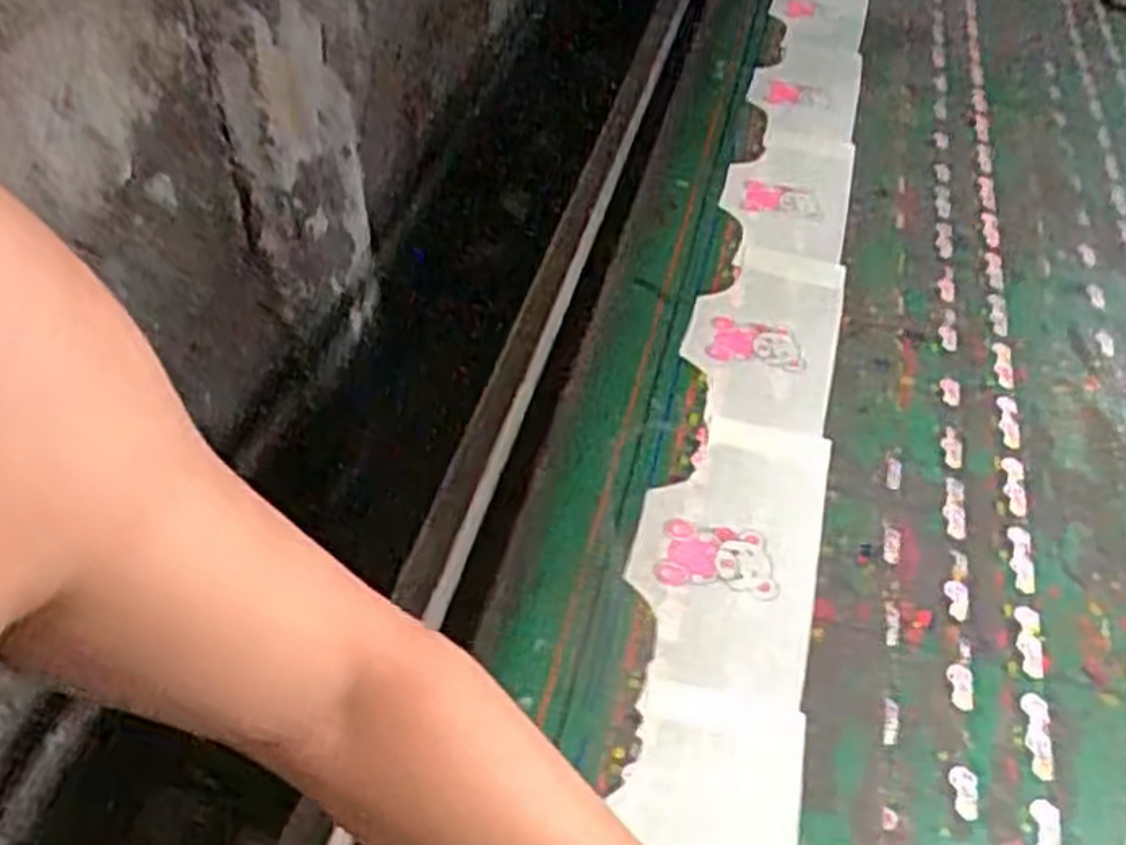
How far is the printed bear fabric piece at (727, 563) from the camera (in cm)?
76.8
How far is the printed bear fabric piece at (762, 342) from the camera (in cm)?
95.0
